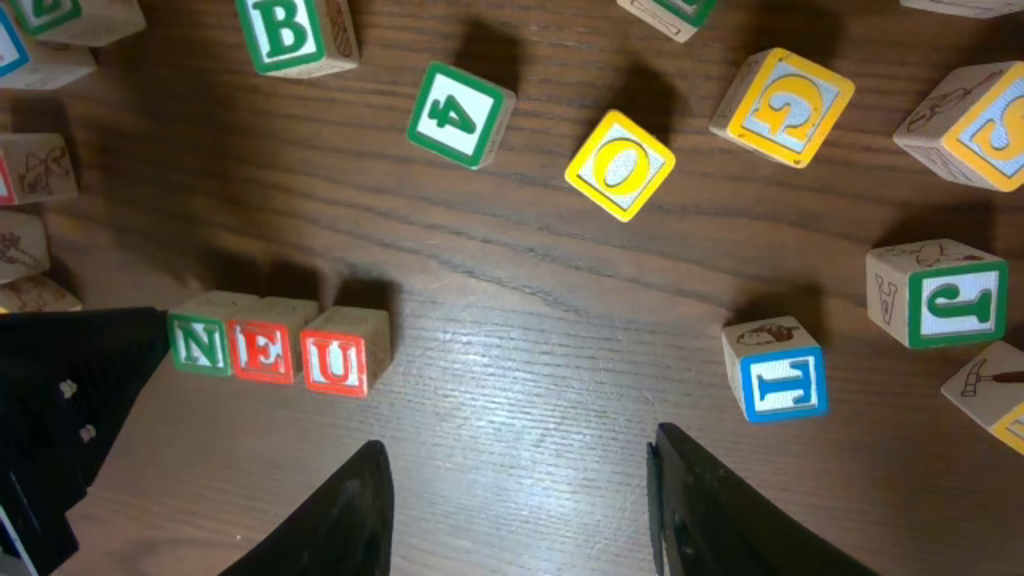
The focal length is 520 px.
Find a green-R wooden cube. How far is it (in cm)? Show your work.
Location: (464, 104)
Endpoints: (443, 155), (474, 77)
Span in pixels = sqrt((474 - 443)^2 + (155 - 77)^2) = 84 px
Physical span: about 3.0 cm
Distance from the camera = focal length * physical span / span in pixels = 520 * 3.0 / 84 = 18.6 cm
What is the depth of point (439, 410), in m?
0.26
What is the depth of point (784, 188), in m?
0.20
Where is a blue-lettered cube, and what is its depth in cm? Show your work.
Location: (773, 352)
Endpoints: (769, 320), (783, 420)
Span in pixels = sqrt((783 - 769)^2 + (420 - 320)^2) = 101 px
Physical span: about 4.0 cm
Distance from the camera = focal length * physical span / span in pixels = 520 * 4.0 / 101 = 20.6 cm
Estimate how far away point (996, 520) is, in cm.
23.4
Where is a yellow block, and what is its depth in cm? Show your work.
Location: (624, 162)
Endpoints: (594, 200), (645, 133)
Span in pixels = sqrt((645 - 594)^2 + (200 - 133)^2) = 84 px
Physical span: about 2.9 cm
Distance from the camera = focal length * physical span / span in pixels = 520 * 2.9 / 84 = 18.0 cm
